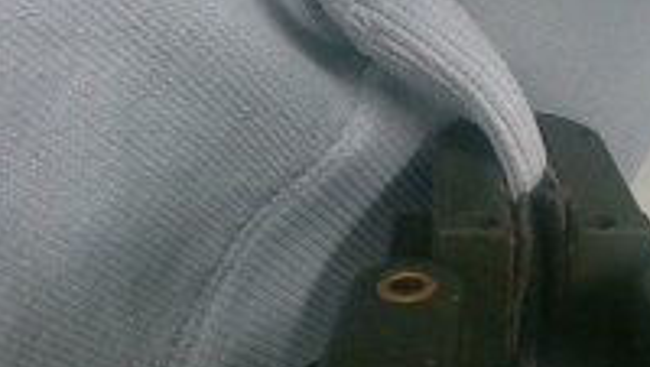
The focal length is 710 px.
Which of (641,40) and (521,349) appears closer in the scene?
(521,349)

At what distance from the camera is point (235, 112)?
0.12 meters

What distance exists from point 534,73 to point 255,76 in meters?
0.06

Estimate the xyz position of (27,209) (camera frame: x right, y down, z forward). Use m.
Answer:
(-0.044, 0.004, 0.115)

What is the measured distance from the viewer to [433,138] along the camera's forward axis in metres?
0.12

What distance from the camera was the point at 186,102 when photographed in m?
0.12

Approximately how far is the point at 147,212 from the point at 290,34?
0.122ft

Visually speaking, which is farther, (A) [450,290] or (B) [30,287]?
(B) [30,287]

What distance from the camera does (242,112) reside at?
0.12m

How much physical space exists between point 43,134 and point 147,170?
16 millimetres

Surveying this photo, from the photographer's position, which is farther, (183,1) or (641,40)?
(641,40)

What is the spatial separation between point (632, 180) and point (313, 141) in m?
0.07

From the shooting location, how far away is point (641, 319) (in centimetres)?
6.9

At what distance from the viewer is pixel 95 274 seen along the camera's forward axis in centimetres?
11.8

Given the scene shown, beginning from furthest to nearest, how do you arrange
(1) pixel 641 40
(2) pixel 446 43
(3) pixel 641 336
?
(1) pixel 641 40, (2) pixel 446 43, (3) pixel 641 336

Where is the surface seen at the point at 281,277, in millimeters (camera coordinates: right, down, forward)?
(-7, 15, 118)

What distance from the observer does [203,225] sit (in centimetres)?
12.3

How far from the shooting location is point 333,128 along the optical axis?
0.391ft

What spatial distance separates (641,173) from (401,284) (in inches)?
3.36

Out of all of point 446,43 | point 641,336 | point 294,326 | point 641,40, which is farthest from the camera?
point 641,40

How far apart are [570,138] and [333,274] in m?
0.04

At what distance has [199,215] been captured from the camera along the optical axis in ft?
0.40

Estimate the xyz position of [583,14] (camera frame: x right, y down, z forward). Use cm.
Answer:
(5.4, -3.6, 14.0)
